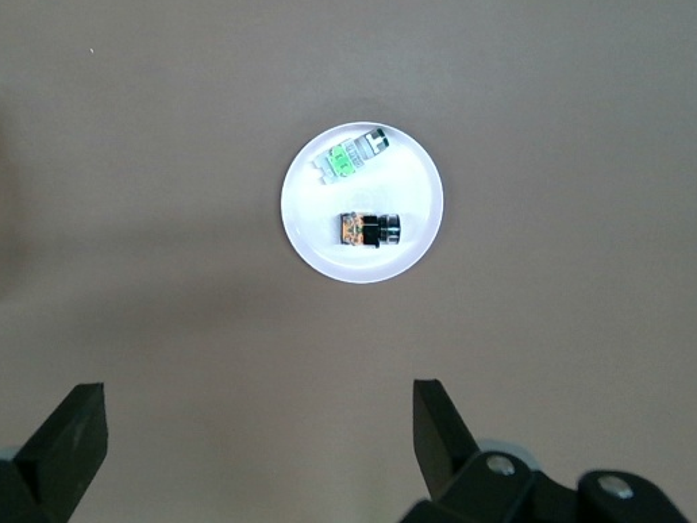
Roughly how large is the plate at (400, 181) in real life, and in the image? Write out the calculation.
Actual size ≈ 18.5 cm
Edge pixels: (362, 122), (362, 283)
Size in pixels = 283 − 122 = 161 px
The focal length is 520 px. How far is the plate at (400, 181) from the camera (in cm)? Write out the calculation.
Distance from the camera = focal length × actual size ÷ size in pixels = 520 × 18.5 ÷ 161 = 59.8 cm
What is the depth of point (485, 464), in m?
0.10
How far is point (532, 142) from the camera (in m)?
0.60
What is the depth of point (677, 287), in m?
0.62
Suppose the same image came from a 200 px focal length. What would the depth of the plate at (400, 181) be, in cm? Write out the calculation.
Distance from the camera = focal length × actual size ÷ size in pixels = 200 × 18.5 ÷ 161 = 23.0 cm
